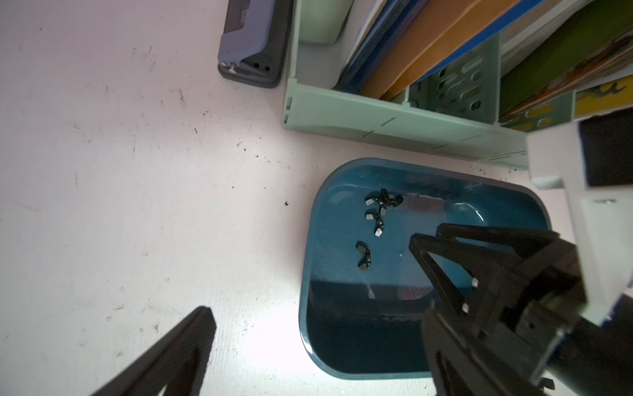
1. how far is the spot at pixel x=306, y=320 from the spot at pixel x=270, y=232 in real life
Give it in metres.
0.086m
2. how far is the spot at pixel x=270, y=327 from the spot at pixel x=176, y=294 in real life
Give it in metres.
0.094m
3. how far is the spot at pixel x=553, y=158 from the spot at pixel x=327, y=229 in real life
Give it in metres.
0.170m
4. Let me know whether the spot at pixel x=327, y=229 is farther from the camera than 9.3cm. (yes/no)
yes
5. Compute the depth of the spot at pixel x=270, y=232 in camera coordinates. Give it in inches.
8.7in
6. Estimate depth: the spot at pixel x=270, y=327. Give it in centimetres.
22.3cm
